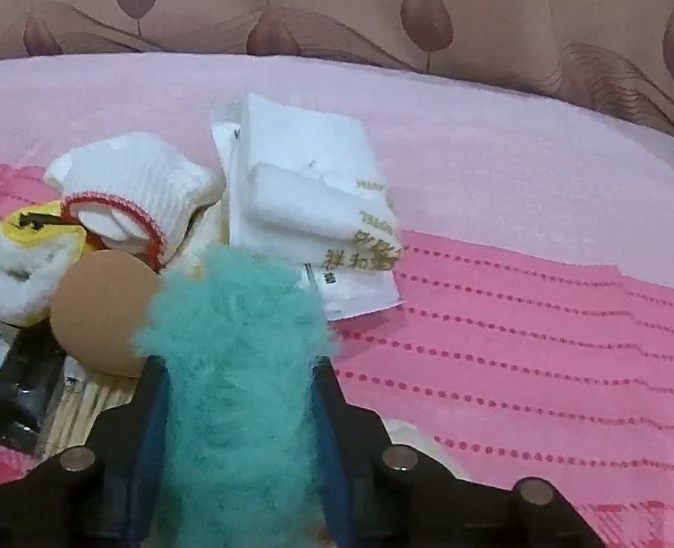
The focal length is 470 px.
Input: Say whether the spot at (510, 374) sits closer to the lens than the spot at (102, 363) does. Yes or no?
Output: No
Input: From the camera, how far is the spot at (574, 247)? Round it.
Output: 10 inches
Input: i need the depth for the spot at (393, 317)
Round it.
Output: 8 inches
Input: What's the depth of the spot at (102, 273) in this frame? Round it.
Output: 6 inches
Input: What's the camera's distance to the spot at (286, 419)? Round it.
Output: 4 inches
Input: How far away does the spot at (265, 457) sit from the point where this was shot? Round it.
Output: 4 inches
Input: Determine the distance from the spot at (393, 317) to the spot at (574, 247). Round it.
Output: 5 inches
